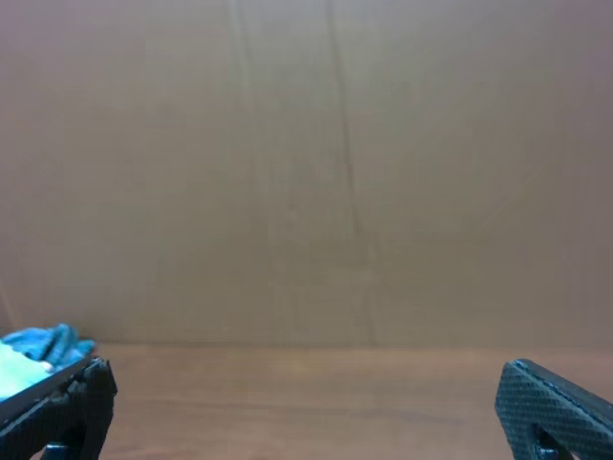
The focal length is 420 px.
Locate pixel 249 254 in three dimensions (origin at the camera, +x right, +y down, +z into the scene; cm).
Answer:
(-9.6, 4.2, 70.0)

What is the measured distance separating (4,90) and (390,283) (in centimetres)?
76.9

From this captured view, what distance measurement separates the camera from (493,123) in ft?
1.81

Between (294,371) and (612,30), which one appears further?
(294,371)

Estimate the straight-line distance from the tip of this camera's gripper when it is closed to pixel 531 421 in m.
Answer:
0.05

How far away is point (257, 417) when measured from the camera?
549 mm

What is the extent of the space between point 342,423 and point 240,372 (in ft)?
0.71

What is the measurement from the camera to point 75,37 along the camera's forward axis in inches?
26.61

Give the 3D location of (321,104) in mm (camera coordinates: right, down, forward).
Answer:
(22, -183, 601)

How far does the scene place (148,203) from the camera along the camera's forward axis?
0.72 m

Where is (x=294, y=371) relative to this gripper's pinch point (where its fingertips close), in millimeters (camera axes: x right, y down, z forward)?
(-18, 186, 552)

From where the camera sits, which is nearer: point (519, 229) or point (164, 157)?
point (519, 229)

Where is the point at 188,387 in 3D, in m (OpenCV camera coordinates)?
(-0.184, 0.245, 0.643)

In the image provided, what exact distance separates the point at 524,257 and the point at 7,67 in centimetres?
91.9

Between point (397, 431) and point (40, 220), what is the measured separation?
75.5 centimetres

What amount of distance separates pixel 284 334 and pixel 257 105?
0.39 metres

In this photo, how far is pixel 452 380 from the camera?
563mm

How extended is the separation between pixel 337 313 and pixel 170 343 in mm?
345

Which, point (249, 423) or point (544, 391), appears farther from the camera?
point (249, 423)

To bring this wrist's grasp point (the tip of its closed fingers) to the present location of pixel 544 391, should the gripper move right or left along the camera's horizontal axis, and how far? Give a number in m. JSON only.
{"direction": "right", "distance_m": 0.045}

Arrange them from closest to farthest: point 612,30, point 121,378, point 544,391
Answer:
point 544,391, point 612,30, point 121,378

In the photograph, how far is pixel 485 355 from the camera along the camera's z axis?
1.997ft

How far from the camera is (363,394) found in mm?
564

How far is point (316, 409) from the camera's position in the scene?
21.59 inches

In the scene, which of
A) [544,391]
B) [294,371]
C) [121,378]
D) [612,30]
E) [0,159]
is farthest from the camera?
[0,159]

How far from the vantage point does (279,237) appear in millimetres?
677

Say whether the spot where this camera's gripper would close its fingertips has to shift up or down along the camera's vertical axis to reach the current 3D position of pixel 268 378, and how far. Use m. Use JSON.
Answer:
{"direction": "down", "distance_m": 0.194}
